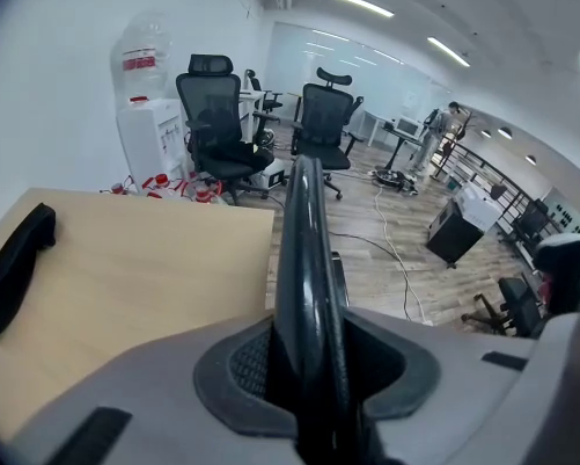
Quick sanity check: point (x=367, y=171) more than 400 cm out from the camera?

no

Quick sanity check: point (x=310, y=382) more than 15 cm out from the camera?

no

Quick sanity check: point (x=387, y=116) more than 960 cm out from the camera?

no

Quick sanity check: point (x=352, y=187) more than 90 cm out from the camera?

yes

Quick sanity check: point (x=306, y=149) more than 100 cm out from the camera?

yes

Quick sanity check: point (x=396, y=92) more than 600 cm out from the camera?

no

